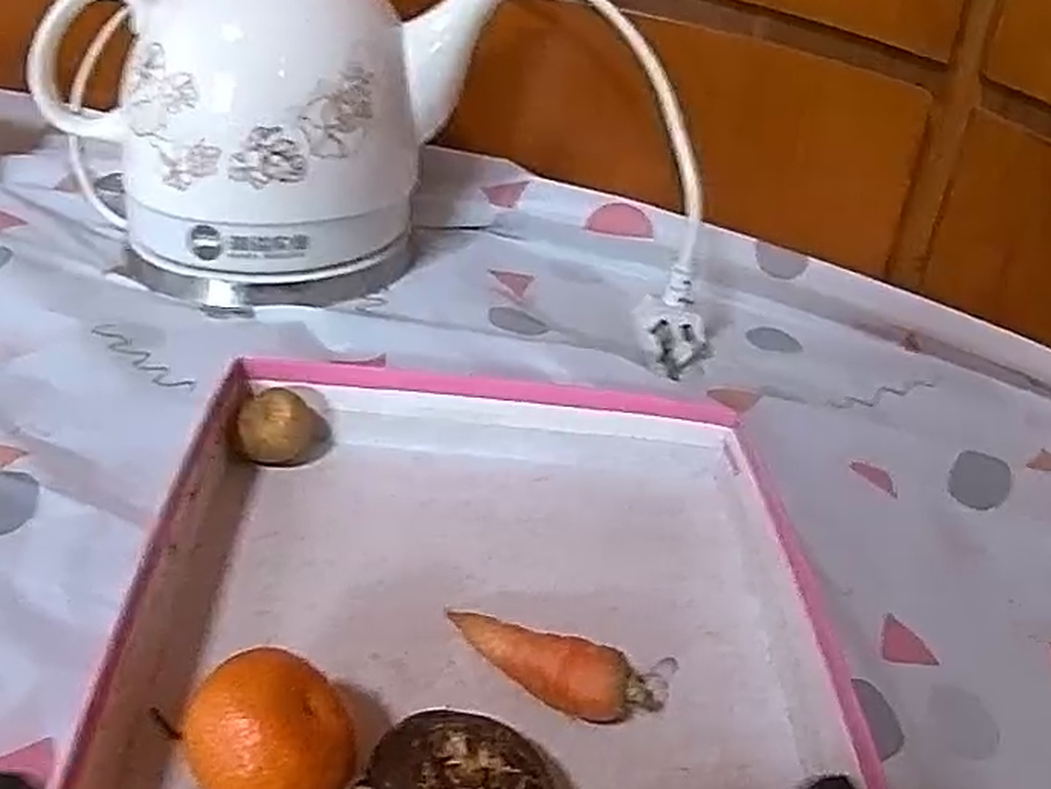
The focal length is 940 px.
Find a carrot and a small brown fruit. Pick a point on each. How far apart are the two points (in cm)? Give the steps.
Carrot: at (547, 664), depth ≈ 24.8 cm
Small brown fruit: at (280, 422), depth ≈ 31.7 cm
Offset across the image ≈ 10.8 cm
Depth offset = 31.7 − 24.8 = 6.9 cm
Total distance = √(offset across the image² + depth offset²) = √(10.8² + 6.9²) = 12.8 cm
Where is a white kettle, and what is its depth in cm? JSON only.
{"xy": [272, 116], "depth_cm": 38.2}
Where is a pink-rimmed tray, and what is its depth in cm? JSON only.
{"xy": [181, 514], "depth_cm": 27.4}
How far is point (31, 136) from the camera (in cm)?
59.2
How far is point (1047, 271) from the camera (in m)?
0.450
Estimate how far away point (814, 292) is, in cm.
47.0
